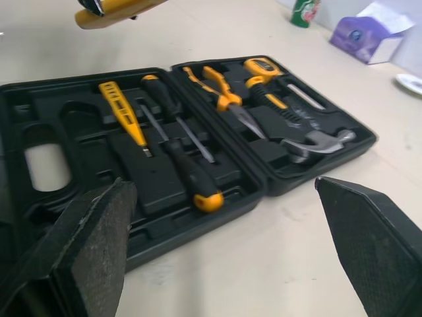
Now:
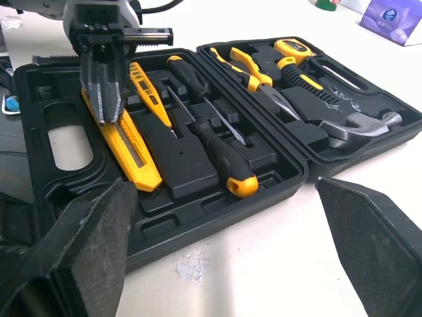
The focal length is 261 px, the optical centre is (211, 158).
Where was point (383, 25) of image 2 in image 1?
[349, 44]
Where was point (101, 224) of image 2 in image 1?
on the gripper
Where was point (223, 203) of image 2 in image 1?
[191, 218]
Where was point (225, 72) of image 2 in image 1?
[196, 92]
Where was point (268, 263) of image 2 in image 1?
[229, 271]
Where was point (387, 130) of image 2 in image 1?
[340, 147]
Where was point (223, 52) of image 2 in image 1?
[196, 71]
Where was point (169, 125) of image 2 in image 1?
[142, 145]
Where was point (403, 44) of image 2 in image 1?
[367, 62]
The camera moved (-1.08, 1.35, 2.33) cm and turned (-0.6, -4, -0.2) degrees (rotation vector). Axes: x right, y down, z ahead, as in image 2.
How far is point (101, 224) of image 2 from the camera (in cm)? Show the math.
Match in image 1: it moves with the camera, so can't triangulate
Depth ≈ 6.5 cm
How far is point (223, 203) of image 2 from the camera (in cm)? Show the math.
Match in image 1: (191, 218)
Lens distortion: small
Without the rotation = (191, 218) rotated by (0.6, 4, 0.2) degrees = (209, 215)
Parallax in x = 209 - 223 = -14 px
Pixels from centre = 209 - 211 = -2 px
Depth = (focal length * move right - pixels from centre * move ahead) / parallax = (261 * (-1.08) - (-2) * 2.33) / (-14) = (-281.88 - (-4.66)) / (-14) = -277.22 / (-14) = 19.8 cm
